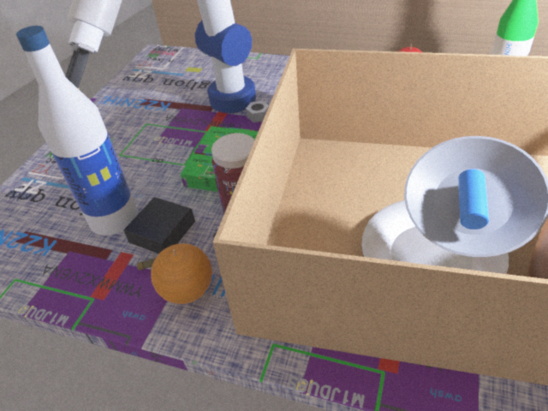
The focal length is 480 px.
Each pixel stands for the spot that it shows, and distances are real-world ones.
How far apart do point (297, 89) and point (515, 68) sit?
32.2 cm

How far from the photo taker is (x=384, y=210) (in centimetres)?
68.4

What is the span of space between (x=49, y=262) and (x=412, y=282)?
0.518 meters

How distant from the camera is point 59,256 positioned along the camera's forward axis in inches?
27.54

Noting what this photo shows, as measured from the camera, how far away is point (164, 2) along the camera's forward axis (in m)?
1.180

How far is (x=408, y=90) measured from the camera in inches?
29.14

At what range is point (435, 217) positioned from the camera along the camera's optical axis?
0.564 m

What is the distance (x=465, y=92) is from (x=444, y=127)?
0.067m

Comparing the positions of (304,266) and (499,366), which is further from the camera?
(499,366)

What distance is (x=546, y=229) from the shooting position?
1.690 ft

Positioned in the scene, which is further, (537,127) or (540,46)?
(540,46)

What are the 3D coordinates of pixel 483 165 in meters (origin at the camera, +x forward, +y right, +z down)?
(0.577, 0.252, -0.048)

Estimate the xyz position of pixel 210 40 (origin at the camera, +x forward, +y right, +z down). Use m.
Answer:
(0.845, -0.112, -0.290)

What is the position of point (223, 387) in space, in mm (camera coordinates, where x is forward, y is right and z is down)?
(1324, -138, 502)

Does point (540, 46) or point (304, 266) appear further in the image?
point (540, 46)

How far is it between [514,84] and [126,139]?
659 mm

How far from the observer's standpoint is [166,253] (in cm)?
59.4

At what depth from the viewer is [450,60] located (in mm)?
692

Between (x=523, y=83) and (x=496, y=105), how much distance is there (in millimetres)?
48

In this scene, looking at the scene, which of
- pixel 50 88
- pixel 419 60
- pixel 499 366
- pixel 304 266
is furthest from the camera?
pixel 419 60

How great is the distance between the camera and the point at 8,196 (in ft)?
2.644

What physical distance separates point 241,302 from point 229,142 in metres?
0.228

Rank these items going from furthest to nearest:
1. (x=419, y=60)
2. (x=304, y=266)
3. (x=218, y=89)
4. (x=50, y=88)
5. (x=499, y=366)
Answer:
1. (x=218, y=89)
2. (x=419, y=60)
3. (x=50, y=88)
4. (x=499, y=366)
5. (x=304, y=266)
